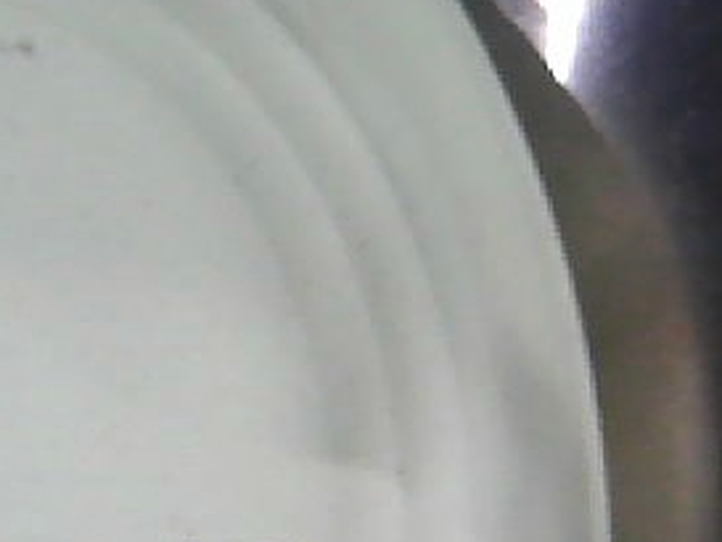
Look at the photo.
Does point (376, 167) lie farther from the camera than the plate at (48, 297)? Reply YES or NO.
NO

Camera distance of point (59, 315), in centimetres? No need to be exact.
17cm

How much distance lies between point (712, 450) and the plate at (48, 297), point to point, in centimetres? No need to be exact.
9cm

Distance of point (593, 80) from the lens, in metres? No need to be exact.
0.14m

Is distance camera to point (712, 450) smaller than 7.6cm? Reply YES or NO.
NO

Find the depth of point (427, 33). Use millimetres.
139mm

